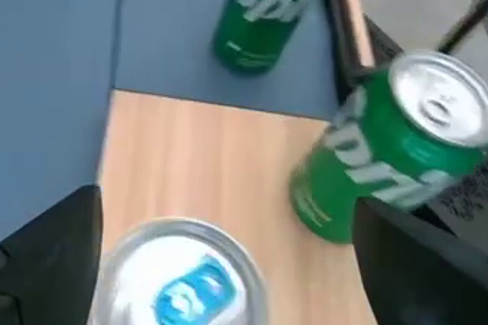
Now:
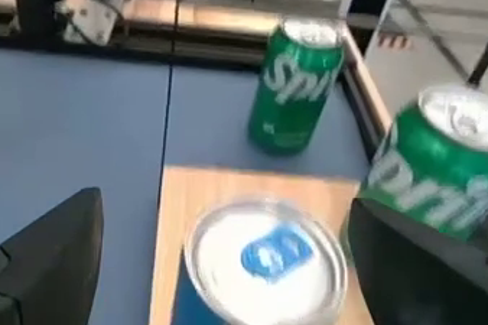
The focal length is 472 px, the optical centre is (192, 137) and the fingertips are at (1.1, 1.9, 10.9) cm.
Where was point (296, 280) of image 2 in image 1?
out of view
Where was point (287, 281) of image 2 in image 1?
out of view
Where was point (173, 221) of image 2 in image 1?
[121, 157]
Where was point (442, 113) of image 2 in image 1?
[413, 92]
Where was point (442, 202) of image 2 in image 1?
[396, 185]
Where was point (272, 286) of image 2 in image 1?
out of view
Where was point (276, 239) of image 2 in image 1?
[198, 278]
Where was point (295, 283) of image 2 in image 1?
out of view
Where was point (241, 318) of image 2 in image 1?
out of view
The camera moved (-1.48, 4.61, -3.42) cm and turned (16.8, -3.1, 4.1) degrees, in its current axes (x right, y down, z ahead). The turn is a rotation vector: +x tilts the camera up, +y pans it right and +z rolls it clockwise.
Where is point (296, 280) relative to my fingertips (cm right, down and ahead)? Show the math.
Match in image 1: out of view, so can't triangulate
Depth by eye ≈ 14.3 cm
Right of the camera = (x - centre x) · depth / focal length = (296 - 192) · 14.3 / 472 = 3.2 cm
Down from the camera = (y - centre y) · depth / focal length = (280 - 137) · 14.3 / 472 = 4.3 cm
Offset = (right, down, depth) - fingertips = (3.2, 4.3, 14.3) - (1.1, 1.9, 10.9) = (2.1, 2.4, 3.4) cm
Between the fingers? no
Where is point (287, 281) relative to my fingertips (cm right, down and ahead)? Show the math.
Match in image 1: out of view, so can't triangulate
Depth by eye ≈ 14.3 cm
Right of the camera = (x - centre x) · depth / focal length = (287 - 192) · 14.3 / 472 = 2.9 cm
Down from the camera = (y - centre y) · depth / focal length = (281 - 137) · 14.3 / 472 = 4.4 cm
Offset = (right, down, depth) - fingertips = (2.9, 4.4, 14.3) - (1.1, 1.9, 10.9) = (1.8, 2.5, 3.4) cm
Between the fingers? no
